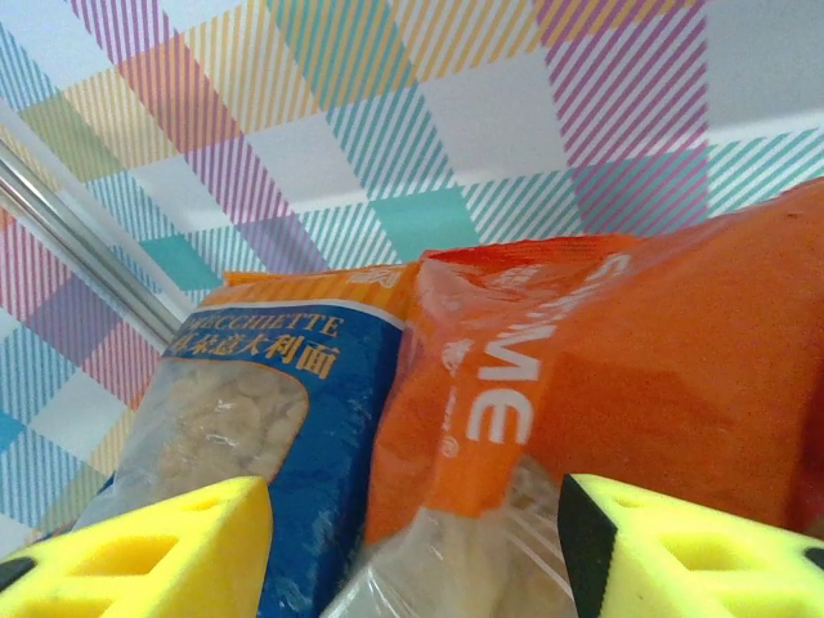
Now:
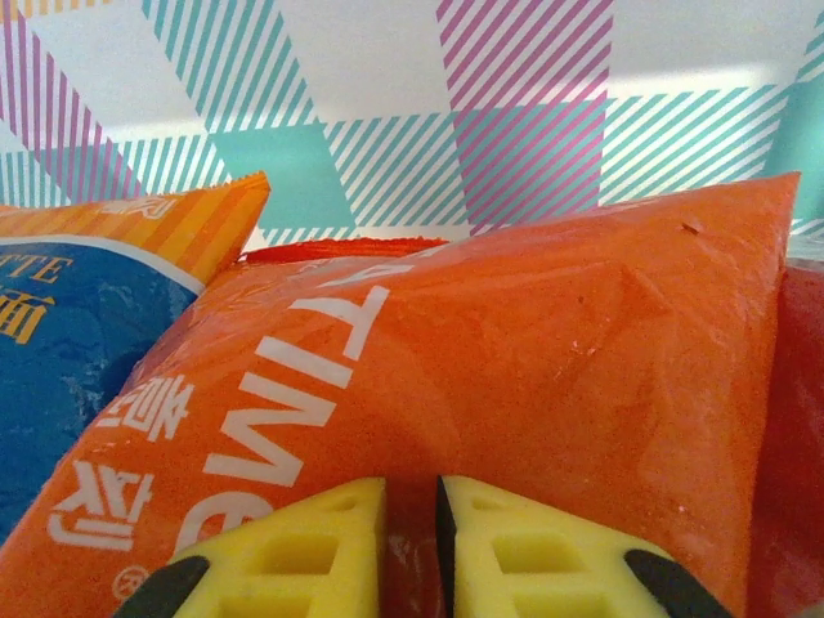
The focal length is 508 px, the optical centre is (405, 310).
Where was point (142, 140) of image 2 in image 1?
[317, 210]
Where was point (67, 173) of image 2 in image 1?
[259, 238]
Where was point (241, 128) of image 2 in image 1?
[395, 195]
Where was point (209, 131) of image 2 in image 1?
[369, 199]
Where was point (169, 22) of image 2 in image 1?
[344, 125]
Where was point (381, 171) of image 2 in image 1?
[510, 219]
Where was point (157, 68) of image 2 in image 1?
[333, 158]
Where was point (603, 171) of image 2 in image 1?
[711, 205]
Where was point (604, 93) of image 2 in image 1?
[705, 141]
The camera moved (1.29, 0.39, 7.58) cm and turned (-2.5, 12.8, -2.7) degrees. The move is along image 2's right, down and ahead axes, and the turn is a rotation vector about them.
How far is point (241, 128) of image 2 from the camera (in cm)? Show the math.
In image 1: (395, 195)
Lens distortion: small
Without the rotation = (395, 195) rotated by (2.5, -12.8, 2.7) degrees = (285, 165)
Disparity in x = 285 − 241 = 44 px
Pixels from centre = 285 − 405 = -120 px
Depth = (focal length × move right − pixels from centre × move ahead) / disparity = (508 × 1.29 − (-120) × 7.58) / 44 = (655.32 − (-909.6)) / 44 = 1564.92 / 44 = 35.6 cm
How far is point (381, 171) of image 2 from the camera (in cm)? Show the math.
In image 1: (510, 219)
Lens distortion: small
Without the rotation = (510, 219) rotated by (2.5, -12.8, 2.7) degrees = (400, 200)
Disparity in y = 200 − 171 = 29 px
Pixels from centre = 200 − 310 = -110 px
Depth = (focal length × move down − pixels from centre × move ahead) / disparity = (508 × 0.39 − (-110) × 7.58) / 29 = (198.12 − (-833.8)) / 29 = 1031.92 / 29 = 35.6 cm
